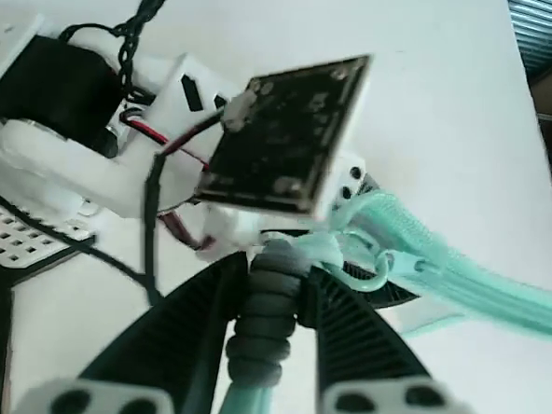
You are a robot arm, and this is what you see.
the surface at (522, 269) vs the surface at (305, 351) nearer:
The surface at (305, 351)
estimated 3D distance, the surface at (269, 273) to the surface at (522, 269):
17 inches
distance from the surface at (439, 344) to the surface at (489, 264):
4 inches
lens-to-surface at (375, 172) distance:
16 inches
